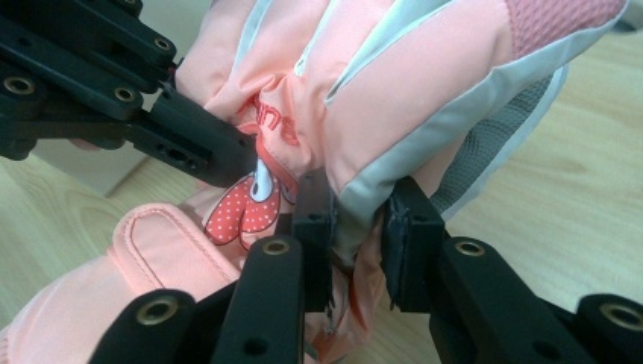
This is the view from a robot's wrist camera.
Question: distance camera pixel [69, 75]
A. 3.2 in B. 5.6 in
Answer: A

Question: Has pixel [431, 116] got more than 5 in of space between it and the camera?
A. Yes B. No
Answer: B

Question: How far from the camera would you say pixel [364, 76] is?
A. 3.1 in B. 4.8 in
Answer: A

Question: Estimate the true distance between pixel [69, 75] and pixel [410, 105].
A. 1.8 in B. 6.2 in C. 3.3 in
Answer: C

